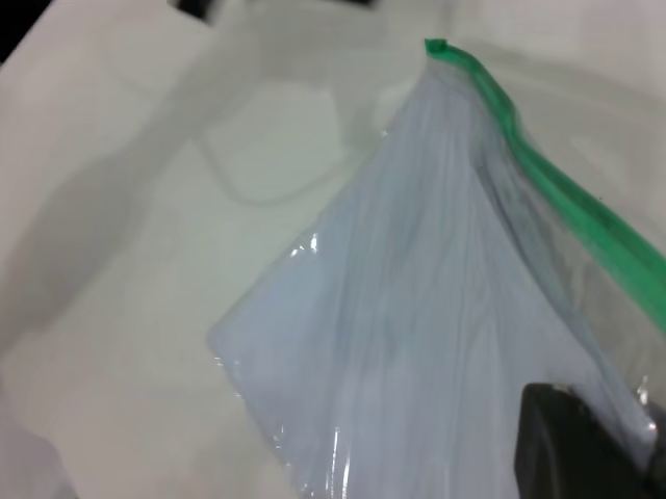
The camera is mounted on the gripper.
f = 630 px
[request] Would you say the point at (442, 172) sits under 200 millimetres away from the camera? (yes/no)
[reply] No.
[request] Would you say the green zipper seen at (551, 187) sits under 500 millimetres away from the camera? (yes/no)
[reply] Yes.
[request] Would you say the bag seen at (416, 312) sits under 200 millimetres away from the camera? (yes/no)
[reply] No.
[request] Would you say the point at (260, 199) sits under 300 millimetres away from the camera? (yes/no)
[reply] No.
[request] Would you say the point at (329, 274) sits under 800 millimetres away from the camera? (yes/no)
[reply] Yes.
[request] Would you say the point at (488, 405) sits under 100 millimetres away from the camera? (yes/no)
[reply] No.
